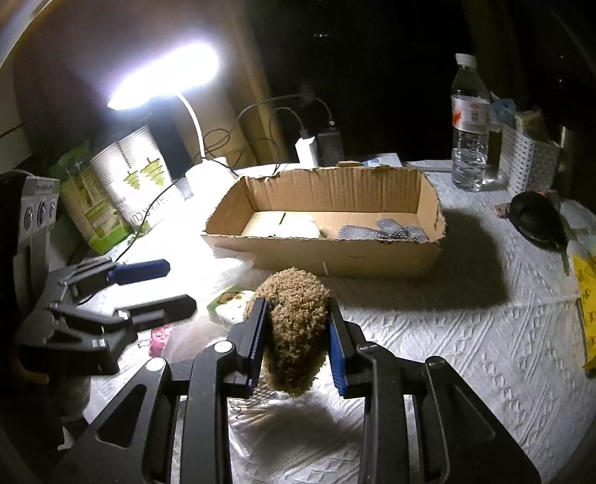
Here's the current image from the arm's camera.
what depth is the white textured tablecloth located at 465,335 at
A. 25 cm
B. 16 cm
=> B.
What's the range from the camera to the brown fuzzy plush located at 294,331?
A. 10 cm
B. 5 cm
C. 2 cm
D. 20 cm
=> A.
I'd like the distance from the camera to the lit desk lamp located at 164,78.
A. 81 cm
B. 11 cm
C. 41 cm
D. 21 cm
=> D.
what is distance of the cardboard box located at 324,257 to the camera
A. 47 cm
B. 11 cm
C. 22 cm
D. 101 cm
=> C.
Looking at this photo, what's the depth of the spot at pixel 363,210?
A. 22 cm
B. 31 cm
C. 11 cm
D. 15 cm
=> B.
